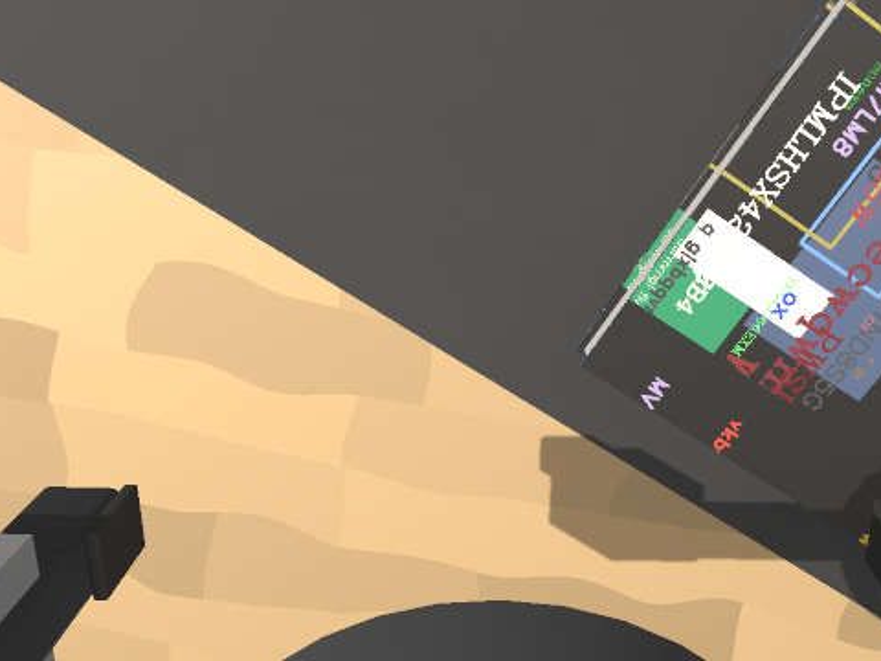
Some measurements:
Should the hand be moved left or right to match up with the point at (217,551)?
Left

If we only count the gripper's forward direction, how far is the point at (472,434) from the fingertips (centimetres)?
12cm

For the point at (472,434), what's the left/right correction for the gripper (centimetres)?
1cm to the left

